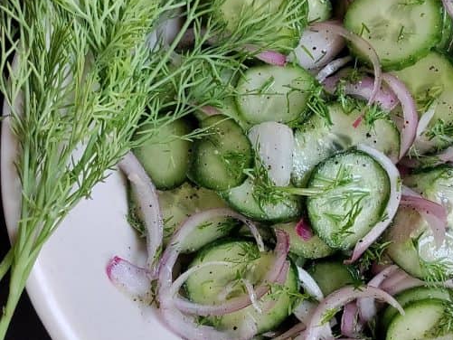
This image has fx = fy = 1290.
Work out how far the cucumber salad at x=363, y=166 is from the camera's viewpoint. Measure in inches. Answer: 17.4
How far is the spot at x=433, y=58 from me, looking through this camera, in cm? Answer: 45.0
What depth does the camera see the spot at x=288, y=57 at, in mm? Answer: 444
